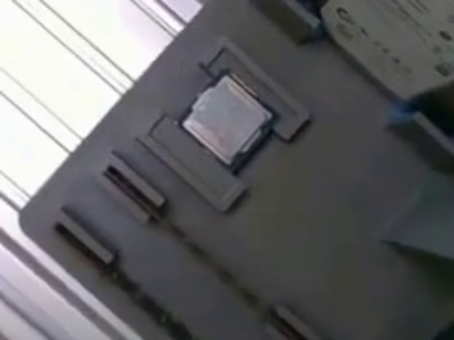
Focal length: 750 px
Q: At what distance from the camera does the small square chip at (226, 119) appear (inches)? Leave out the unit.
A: 14.0
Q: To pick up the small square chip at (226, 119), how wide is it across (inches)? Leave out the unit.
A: 1.4
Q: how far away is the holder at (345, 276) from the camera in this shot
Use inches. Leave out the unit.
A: 14.5
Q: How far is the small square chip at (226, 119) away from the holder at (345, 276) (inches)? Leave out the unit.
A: 3.9
